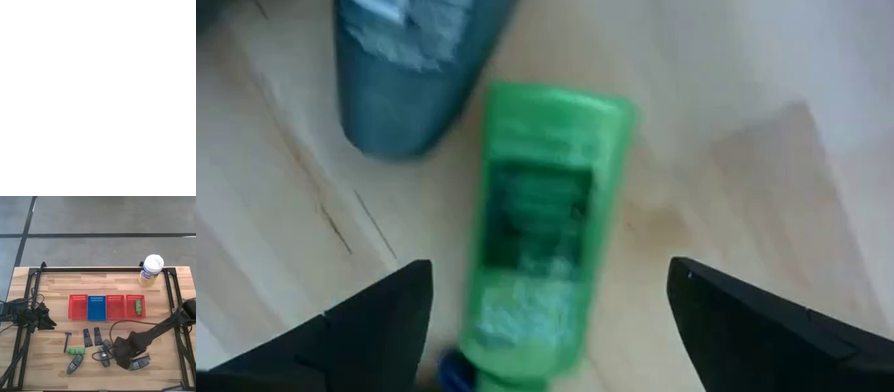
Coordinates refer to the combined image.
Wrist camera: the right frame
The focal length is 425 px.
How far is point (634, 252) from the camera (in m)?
0.13
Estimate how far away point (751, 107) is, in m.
0.12
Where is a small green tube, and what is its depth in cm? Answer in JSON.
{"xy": [542, 246], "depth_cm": 10.6}
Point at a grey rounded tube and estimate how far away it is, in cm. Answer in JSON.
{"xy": [407, 56], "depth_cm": 9.4}
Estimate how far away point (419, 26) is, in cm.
8.9
